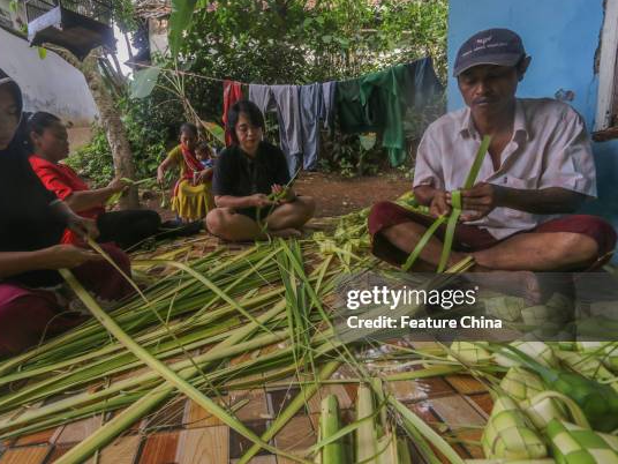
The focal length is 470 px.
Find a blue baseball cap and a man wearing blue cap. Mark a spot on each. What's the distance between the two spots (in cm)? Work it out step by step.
Blue baseball cap: at (489, 50), depth ≈ 144.1 cm
Man wearing blue cap: at (507, 174), depth ≈ 157.1 cm
Difference in the image plane ≈ 38.4 cm
Depth difference = 157.1 − 144.1 = 13.0 cm
Straight-line distance = √(difference in the image plane² + depth difference²) = √(38.4² + 13.0²) = 40.5 cm
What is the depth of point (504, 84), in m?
1.49
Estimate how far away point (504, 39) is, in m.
1.44
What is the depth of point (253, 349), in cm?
129.5
